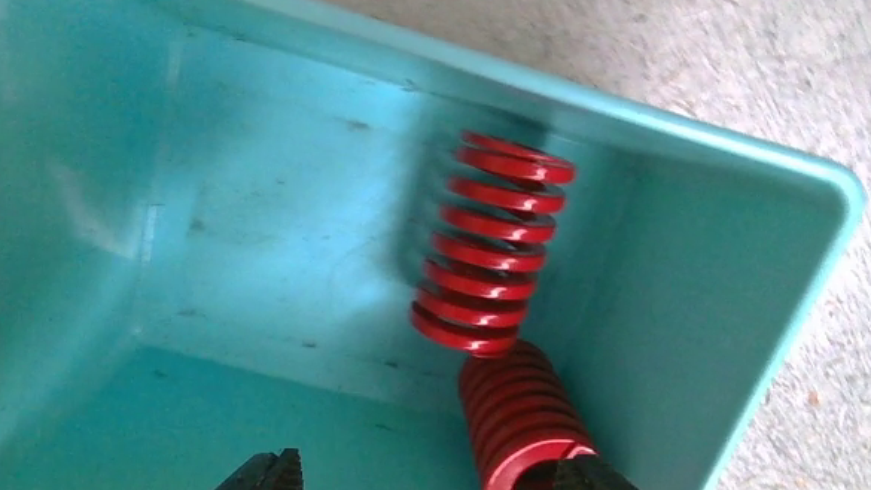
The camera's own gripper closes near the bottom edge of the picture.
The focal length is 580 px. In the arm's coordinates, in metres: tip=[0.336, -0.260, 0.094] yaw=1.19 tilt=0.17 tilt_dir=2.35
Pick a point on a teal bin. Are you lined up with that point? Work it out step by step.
Teal bin: at (198, 152)
Going straight down, the gripper lands at: (418, 321)
Gap right in the picture: about -0.056 m
Gap up in the picture: about 0.050 m
Picture right, in the arm's axes = (cos(yaw), sin(yaw)) = (cos(1.19), sin(1.19)) = (0.372, 0.928)
Picture up, in the arm's axes = (-sin(yaw), cos(yaw)) = (-0.928, 0.372)
Move = gap right * picture right + gap up * picture up = -0.056 * (0.372, 0.928) + 0.050 * (-0.928, 0.372) = (-0.067, -0.033) m
New position = tip + move = (0.336, -0.260) + (-0.067, -0.033) = (0.269, -0.293) m
Length of the move = sqrt((-0.067)^2 + (-0.033)^2) = 0.075 m
Lined up (within 0.02 m)? 0.075 >= 0.02, so no
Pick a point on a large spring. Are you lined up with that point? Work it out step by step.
Large spring: at (469, 306)
Going straight down, the gripper lands at: (418, 321)
Gap right in the picture: about 0.012 m
Gap up in the picture: about 0.014 m
Picture right, in the arm's axes = (cos(yaw), sin(yaw)) = (cos(1.19), sin(1.19)) = (0.372, 0.928)
Picture up, in the arm's axes = (-sin(yaw), cos(yaw)) = (-0.928, 0.372)
Move = gap right * picture right + gap up * picture up = 0.012 * (0.372, 0.928) + 0.014 * (-0.928, 0.372) = (-0.009, 0.016) m
New position = tip + move = (0.336, -0.260) + (-0.009, 0.016) = (0.327, -0.244) m
Length of the move = sqrt((-0.009)^2 + 0.016^2) = 0.018 m
Lined up (within 0.02 m)? 0.018 < 0.02, so yes
